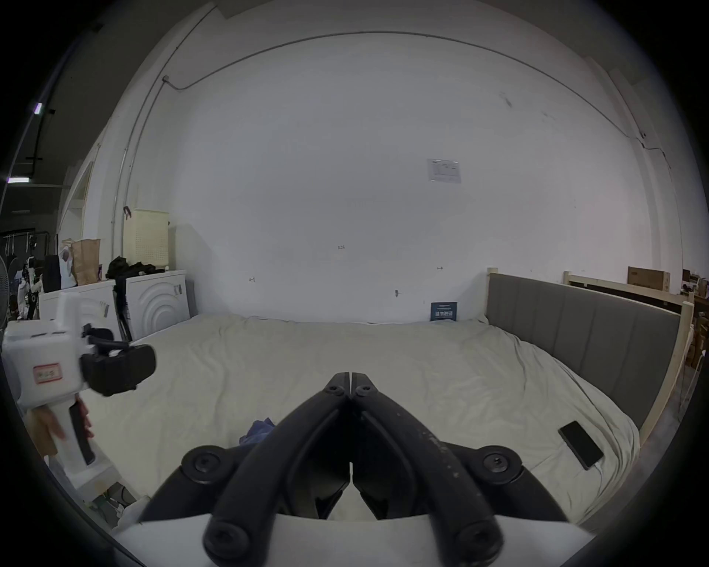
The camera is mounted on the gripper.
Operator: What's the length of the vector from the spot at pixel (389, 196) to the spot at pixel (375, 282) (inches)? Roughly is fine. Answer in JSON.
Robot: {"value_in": 21}
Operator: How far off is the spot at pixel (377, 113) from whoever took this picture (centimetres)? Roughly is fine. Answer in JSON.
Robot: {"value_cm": 113}
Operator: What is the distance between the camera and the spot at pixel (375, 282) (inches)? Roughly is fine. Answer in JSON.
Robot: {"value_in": 50}
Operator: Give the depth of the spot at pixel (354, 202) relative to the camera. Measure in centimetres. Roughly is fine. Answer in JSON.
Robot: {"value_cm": 123}
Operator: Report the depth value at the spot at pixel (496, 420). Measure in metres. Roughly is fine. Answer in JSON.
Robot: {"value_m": 0.37}
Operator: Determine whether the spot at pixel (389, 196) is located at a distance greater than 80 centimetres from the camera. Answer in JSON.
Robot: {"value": true}
